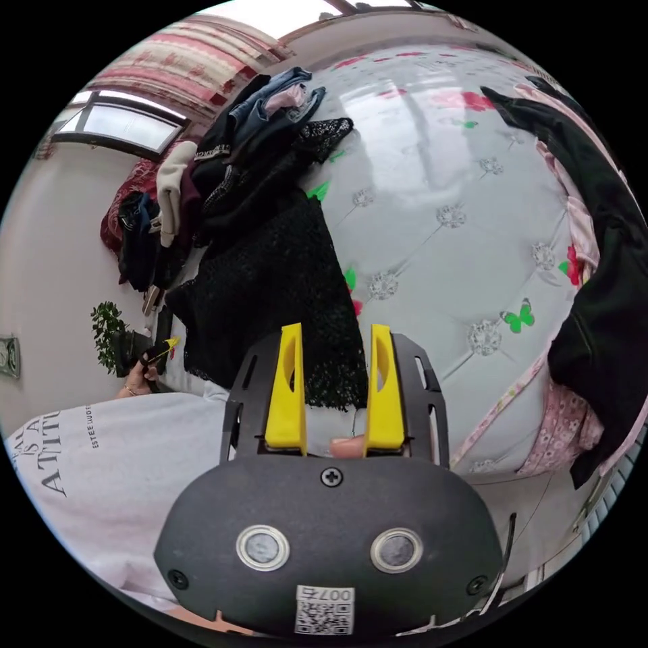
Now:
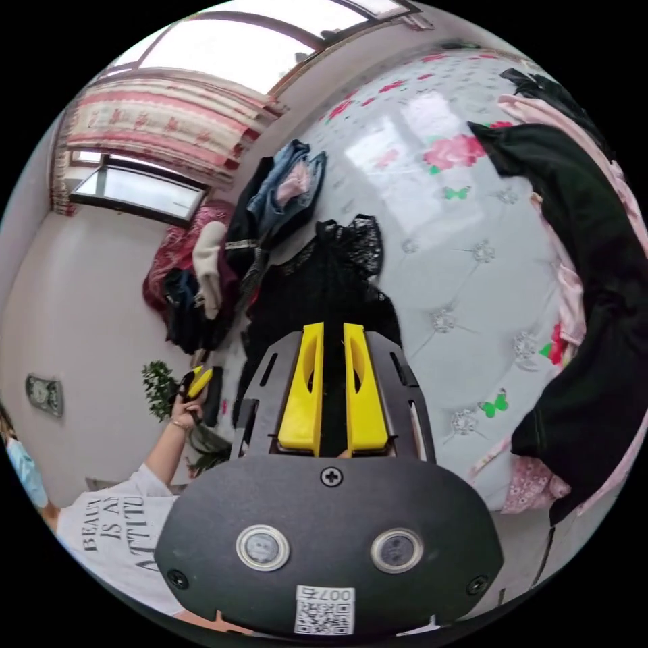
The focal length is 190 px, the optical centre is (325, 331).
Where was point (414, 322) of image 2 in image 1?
[415, 216]
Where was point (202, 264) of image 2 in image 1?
[165, 179]
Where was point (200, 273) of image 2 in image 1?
[160, 187]
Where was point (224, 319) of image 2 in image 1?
[180, 248]
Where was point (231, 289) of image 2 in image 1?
[191, 209]
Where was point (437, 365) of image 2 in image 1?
[445, 263]
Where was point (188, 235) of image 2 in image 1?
[157, 169]
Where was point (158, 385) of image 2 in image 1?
[108, 331]
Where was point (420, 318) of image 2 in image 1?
[423, 212]
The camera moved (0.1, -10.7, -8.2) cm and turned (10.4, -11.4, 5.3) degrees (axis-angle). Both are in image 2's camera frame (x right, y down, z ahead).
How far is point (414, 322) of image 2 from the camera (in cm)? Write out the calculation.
Match in image 1: (415, 216)
Lens distortion: too large to triangulate
Depth: about 27.9 cm
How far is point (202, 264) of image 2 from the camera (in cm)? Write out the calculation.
Match in image 1: (165, 179)
Lens distortion: too large to triangulate
Depth: about 63.3 cm
